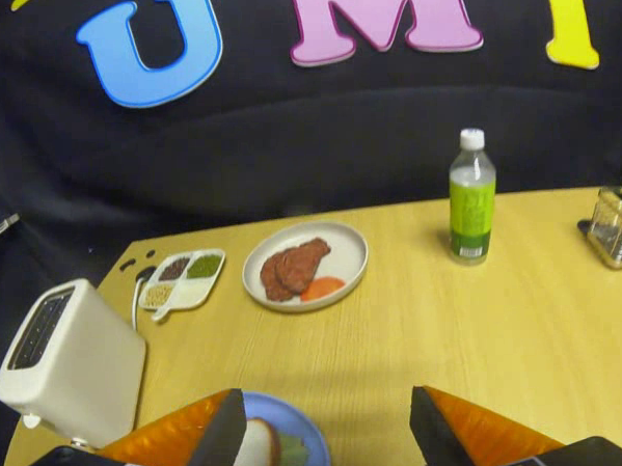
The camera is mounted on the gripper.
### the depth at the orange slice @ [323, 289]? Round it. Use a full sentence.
The orange slice @ [323, 289] is at a depth of 0.47 meters.

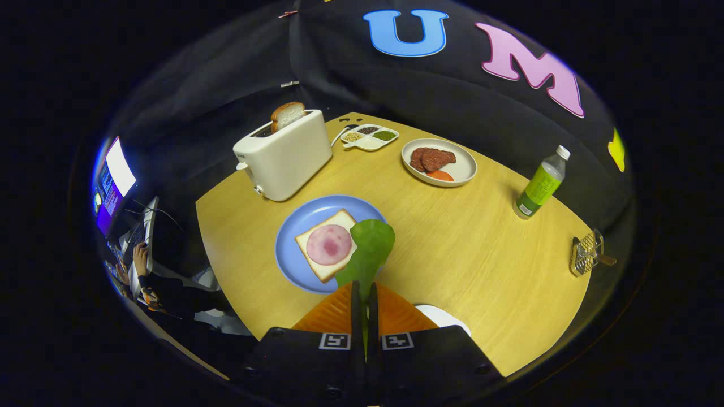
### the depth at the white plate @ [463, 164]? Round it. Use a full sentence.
The white plate @ [463, 164] is at a depth of 0.44 meters.

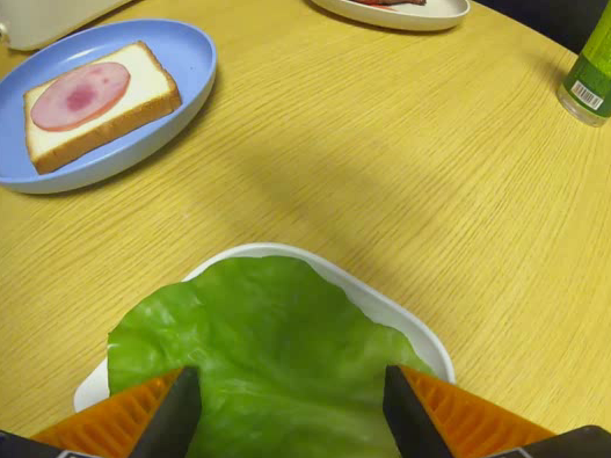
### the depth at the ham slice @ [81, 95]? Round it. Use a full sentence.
The ham slice @ [81, 95] is at a depth of 0.22 meters.

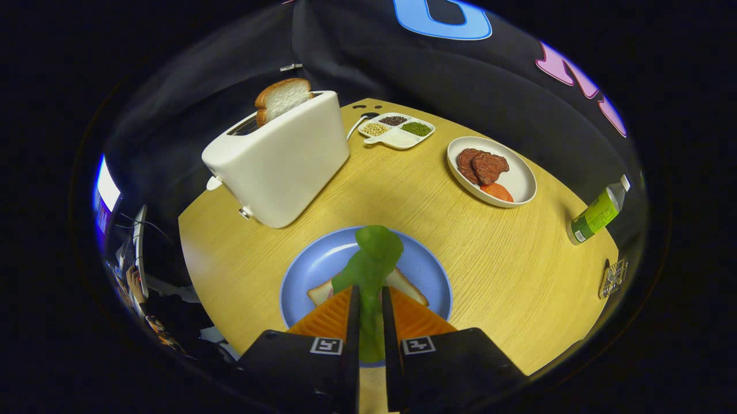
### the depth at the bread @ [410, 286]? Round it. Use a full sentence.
The bread @ [410, 286] is at a depth of 0.19 meters.

